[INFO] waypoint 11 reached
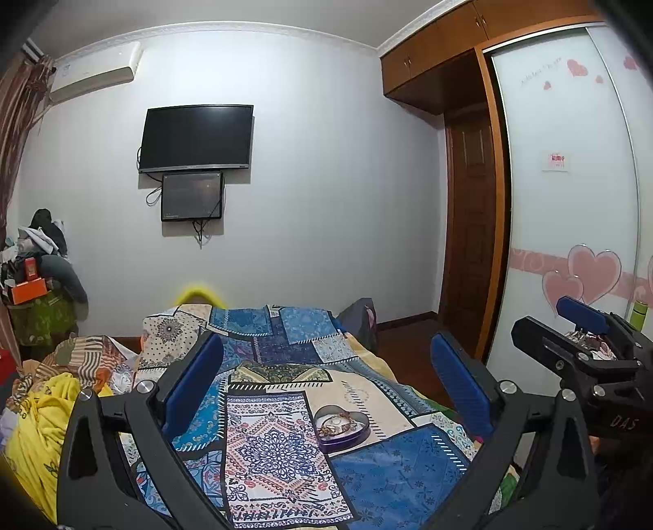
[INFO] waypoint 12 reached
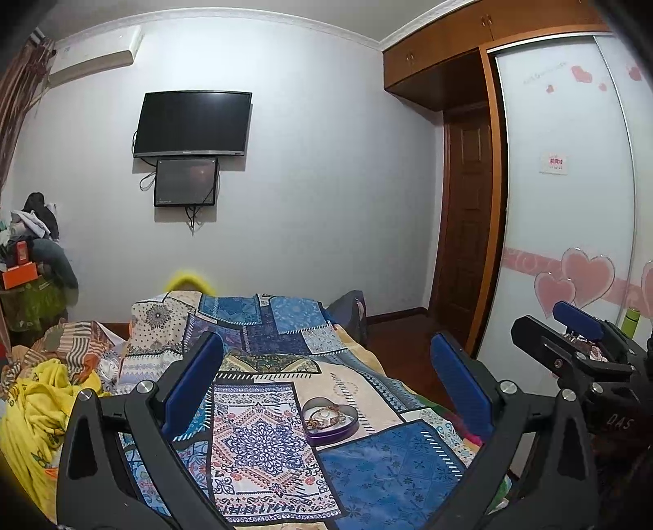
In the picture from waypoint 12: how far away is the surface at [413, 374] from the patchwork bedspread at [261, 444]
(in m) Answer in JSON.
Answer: {"estimate_m": 1.4}
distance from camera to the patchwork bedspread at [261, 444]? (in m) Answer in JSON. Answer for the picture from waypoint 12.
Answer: {"estimate_m": 0.3}
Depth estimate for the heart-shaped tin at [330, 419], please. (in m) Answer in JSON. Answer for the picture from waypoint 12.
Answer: {"estimate_m": 0.4}
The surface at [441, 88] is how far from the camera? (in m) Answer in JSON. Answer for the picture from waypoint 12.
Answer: {"estimate_m": 1.5}
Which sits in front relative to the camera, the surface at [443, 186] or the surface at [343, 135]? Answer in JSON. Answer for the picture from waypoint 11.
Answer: {"estimate": "surface at [343, 135]"}
